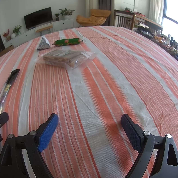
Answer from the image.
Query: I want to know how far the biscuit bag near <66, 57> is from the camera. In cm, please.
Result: Looks like 17.6 centimetres.
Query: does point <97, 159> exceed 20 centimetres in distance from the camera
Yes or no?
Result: No
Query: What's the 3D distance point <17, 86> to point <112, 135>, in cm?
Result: The distance is about 22.4 centimetres.
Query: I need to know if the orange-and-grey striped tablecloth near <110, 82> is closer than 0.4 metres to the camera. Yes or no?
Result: Yes
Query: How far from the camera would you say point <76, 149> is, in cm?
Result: Depth: 9.1 centimetres.
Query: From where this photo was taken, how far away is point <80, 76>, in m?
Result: Around 0.171 metres.
